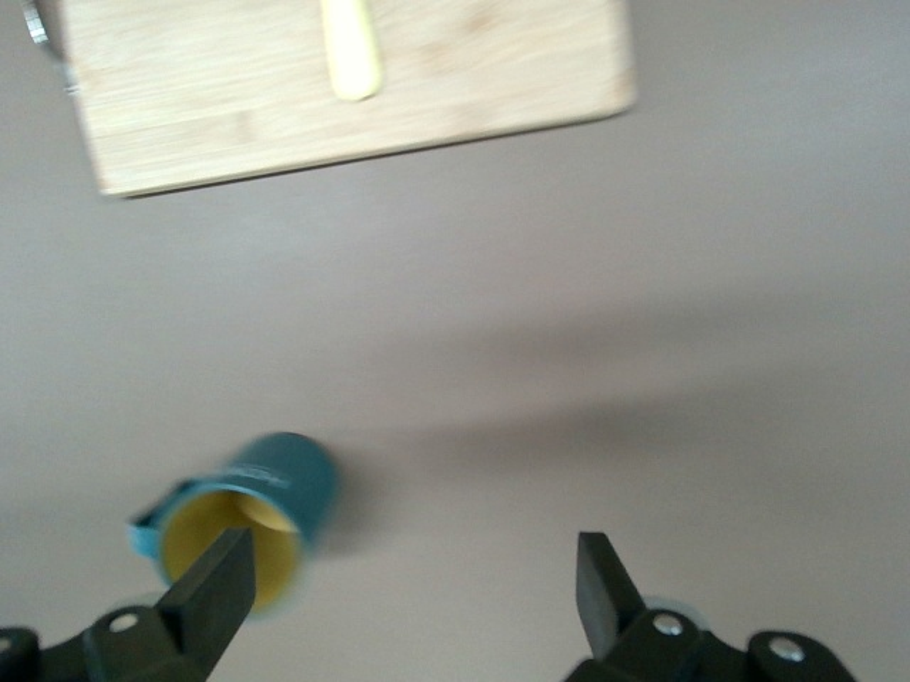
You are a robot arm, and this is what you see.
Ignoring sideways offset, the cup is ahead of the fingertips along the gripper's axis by 194 mm.
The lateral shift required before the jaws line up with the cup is 129 mm left.
